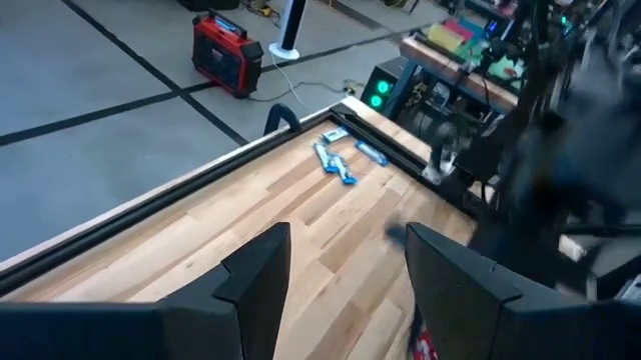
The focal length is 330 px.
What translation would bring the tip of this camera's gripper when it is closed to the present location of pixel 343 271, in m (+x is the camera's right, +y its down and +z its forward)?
(0.025, 0.131, 0.441)

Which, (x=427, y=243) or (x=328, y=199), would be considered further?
(x=328, y=199)

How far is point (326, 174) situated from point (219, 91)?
1933mm

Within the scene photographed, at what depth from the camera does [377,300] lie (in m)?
0.532

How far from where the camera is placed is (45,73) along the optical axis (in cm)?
193.0

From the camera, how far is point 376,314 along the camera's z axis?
51.4 cm

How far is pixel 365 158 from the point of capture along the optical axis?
31.75 inches

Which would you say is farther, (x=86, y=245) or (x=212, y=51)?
(x=212, y=51)

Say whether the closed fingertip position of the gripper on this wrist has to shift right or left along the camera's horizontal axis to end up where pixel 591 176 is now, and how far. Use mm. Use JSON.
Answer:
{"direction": "right", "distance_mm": 152}

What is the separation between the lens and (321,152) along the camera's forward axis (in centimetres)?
75.9

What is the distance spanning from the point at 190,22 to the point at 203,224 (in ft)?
10.208

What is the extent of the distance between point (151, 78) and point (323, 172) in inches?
80.28

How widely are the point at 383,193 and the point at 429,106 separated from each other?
2.167m

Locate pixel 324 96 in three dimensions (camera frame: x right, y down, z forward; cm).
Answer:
(1.3, -75.6, 283.0)

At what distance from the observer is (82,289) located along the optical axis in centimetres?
40.8

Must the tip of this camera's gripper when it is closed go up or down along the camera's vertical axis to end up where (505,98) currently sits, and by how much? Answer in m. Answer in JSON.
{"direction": "up", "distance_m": 0.424}

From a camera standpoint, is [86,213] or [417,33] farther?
[417,33]

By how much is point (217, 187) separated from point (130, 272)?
20.4 centimetres

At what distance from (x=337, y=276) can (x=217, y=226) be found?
0.704ft

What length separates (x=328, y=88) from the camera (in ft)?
9.685

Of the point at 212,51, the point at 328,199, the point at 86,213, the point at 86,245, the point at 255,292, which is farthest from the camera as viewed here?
the point at 212,51

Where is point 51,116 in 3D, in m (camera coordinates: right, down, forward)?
(-1.443, -0.355, 1.708)

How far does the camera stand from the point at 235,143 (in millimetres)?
2029

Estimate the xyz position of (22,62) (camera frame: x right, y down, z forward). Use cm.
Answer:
(-180.3, -72.6, 193.3)

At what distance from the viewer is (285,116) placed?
0.762 meters

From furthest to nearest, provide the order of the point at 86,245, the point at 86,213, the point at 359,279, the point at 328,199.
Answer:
the point at 86,213
the point at 328,199
the point at 359,279
the point at 86,245

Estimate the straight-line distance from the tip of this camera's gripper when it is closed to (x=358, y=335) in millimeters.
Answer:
428
